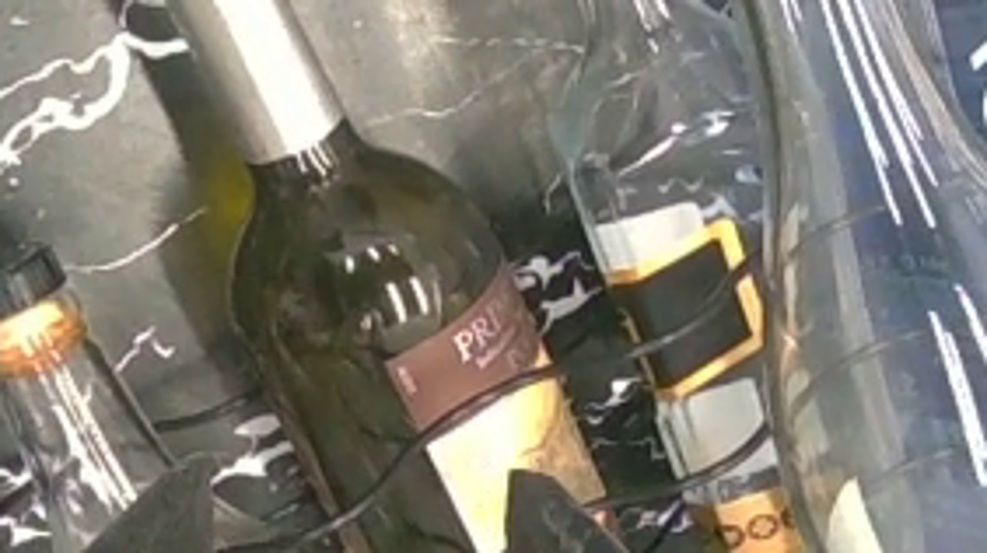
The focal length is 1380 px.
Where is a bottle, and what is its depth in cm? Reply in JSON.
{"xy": [379, 306], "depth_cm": 34.8}
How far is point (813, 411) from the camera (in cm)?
32.0
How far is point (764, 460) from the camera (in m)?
0.40
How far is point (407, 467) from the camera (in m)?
0.36
